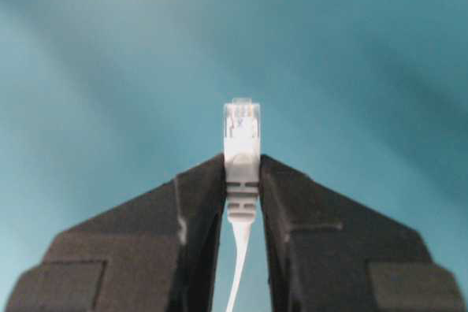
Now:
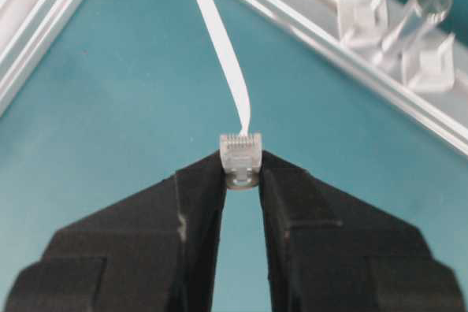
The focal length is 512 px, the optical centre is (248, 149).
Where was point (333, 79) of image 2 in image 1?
out of view
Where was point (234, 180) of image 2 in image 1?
moved
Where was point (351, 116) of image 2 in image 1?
out of view
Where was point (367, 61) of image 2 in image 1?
out of view
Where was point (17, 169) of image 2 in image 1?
out of view
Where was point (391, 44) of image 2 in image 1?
out of view
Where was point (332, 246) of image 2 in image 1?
on the gripper
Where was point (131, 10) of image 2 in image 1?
out of view
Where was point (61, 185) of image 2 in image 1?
out of view
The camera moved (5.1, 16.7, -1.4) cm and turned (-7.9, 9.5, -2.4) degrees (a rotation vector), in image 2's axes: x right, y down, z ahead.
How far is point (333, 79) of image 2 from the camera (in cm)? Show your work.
Match in image 1: out of view, so can't triangulate
Estimated depth ≈ 24.9 cm
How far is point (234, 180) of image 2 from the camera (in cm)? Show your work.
Match in image 1: it moved, so can't triangulate
Estimated depth ≈ 15.3 cm
